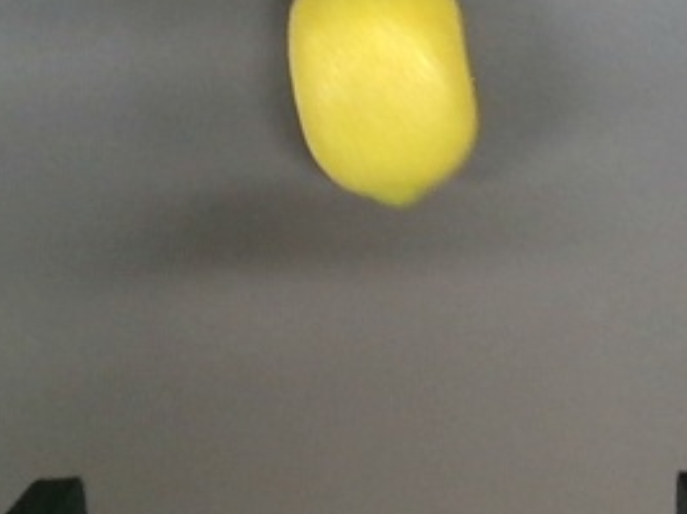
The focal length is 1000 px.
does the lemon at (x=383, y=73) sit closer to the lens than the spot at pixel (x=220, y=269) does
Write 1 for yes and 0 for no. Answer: 1
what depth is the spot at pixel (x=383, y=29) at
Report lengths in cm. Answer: 30.0 centimeters
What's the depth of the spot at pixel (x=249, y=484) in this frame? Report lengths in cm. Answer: 42.9 centimeters
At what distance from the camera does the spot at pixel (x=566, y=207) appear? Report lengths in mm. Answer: 369 millimeters
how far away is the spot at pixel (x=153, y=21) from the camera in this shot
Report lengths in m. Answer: 0.363 meters
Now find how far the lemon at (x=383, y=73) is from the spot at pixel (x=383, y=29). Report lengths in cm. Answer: 1.3 centimeters
